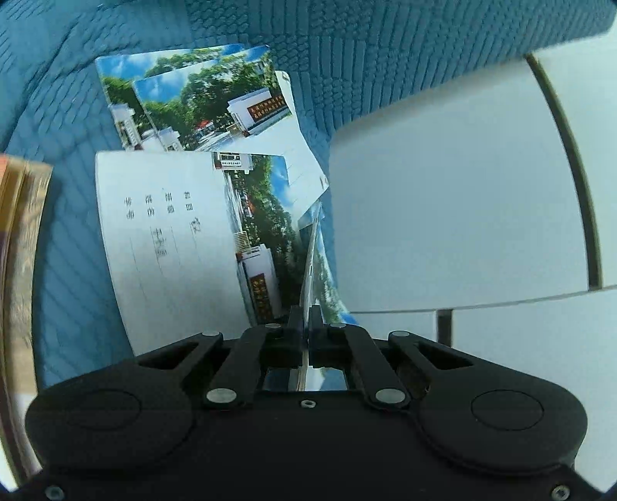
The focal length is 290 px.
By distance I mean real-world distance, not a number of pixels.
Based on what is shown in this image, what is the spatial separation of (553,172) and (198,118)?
16.66 inches

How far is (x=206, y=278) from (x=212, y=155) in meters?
0.098

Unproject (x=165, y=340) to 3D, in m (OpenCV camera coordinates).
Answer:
(-0.094, 0.060, 0.170)

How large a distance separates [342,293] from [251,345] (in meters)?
0.388

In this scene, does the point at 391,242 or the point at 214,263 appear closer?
the point at 214,263

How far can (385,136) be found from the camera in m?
0.439

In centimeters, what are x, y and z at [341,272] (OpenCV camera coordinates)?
(5.3, 3.8, 47.1)

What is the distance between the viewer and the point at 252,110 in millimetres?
268

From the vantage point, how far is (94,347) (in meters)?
0.134

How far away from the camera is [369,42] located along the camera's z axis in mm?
254

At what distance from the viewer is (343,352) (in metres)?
0.099

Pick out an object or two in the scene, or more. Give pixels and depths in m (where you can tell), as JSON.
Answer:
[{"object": "blue quilted bed cover", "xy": [347, 58], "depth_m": 0.276}, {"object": "thin notebook", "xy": [318, 254]}]

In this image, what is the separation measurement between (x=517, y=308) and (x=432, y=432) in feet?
1.164

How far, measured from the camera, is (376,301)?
431 mm

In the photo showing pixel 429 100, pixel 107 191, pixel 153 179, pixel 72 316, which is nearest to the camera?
pixel 72 316

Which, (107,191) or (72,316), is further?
(107,191)

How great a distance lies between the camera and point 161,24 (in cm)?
18.3

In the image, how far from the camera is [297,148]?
12.40 inches
